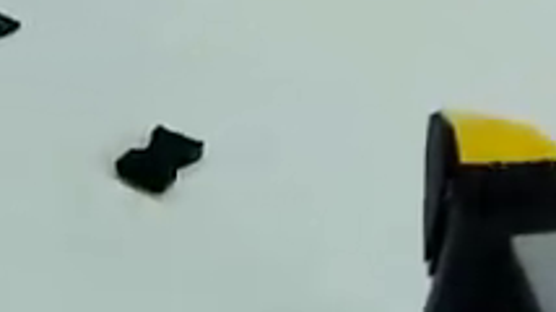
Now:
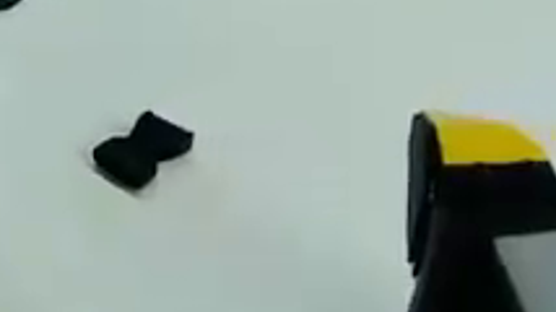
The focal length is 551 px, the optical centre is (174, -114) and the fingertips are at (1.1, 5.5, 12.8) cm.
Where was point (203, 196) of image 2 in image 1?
[216, 204]
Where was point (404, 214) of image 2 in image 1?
[420, 213]
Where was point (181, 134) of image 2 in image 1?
[191, 144]
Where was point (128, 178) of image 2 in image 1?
[150, 184]
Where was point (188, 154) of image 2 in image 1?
[199, 163]
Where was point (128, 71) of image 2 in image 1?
[131, 90]
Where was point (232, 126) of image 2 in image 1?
[233, 138]
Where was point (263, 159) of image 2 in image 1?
[269, 171]
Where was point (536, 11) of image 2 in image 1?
[500, 31]
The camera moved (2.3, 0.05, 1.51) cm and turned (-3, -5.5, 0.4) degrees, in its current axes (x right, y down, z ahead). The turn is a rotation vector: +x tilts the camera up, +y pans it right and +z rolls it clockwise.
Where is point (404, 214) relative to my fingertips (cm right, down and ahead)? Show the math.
In image 1: (420, 213)
Lens distortion: too large to triangulate
Depth: about 13.9 cm
Right of the camera: about 7.2 cm
Down from the camera: about 10.3 cm
From the fingertips = (right, down, depth) - fingertips = (7.2, 10.3, 13.9) - (1.1, 5.5, 12.8) = (6.1, 4.8, 1.1) cm
Between the fingers? no
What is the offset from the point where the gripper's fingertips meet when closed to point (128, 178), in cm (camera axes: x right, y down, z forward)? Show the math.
In image 1: (150, 184)
Lens distortion: large, but it has little effect on this depth
With the camera's turn undone = (150, 184) rotated by (3, 5.5, -0.4) degrees = (205, 148)
Shift in x = 205 - 128 = 77 px
Pixels from centre = 205 - 174 = 31 px
Depth = (focal length * move right - pixels from centre * move ahead) / shift = (551 * 2.3 - 31 * 1.51) / 77 = (1267.3 - 46.81) / 77 = 1220.49 / 77 = 15.9 cm
Right of the camera: about -1.5 cm
Down from the camera: about 9.4 cm
From the fingertips = (right, down, depth) - fingertips = (-1.5, 9.4, 15.9) - (1.1, 5.5, 12.8) = (-2.6, 3.9, 3.1) cm
Between the fingers? no
